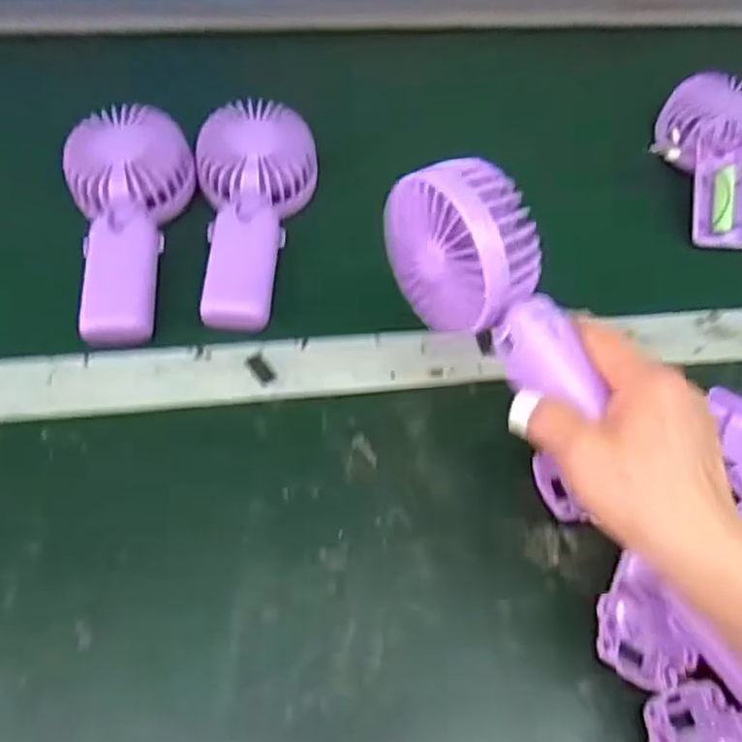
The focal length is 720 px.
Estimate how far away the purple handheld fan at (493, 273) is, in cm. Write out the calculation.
Endpoints: (474, 158), (588, 417)
True span ≈ 14.3 cm
Span in pixels = sqrt((588 - 474)^2 + (417 - 158)^2) = 283 px
Depth = focal length * true span / span in pixels = 720 * 14.3 / 283 = 36.4 cm
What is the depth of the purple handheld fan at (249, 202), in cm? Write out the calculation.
Endpoints: (257, 99), (257, 332)
True span ≈ 16.3 cm
Span in pixels = 332 - 99 = 233 px
Depth = focal length * true span / span in pixels = 720 * 16.3 / 233 = 50.4 cm
